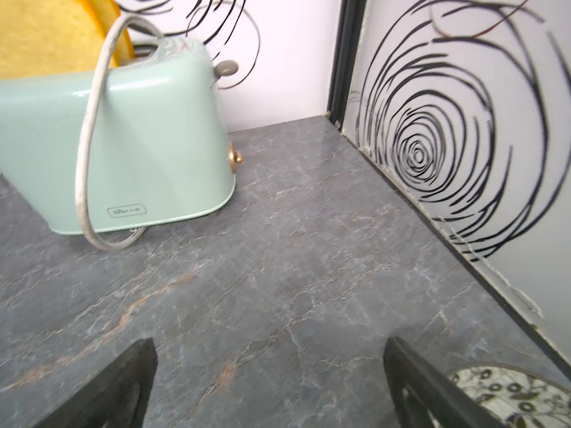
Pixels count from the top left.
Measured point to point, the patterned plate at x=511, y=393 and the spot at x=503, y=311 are 11.4 cm apart.
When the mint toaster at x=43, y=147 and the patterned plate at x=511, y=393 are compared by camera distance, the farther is the mint toaster.
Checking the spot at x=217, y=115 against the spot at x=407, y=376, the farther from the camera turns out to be the spot at x=217, y=115.
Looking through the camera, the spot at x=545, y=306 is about 25.0 cm away.
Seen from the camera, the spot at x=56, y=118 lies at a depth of 18.5 cm.
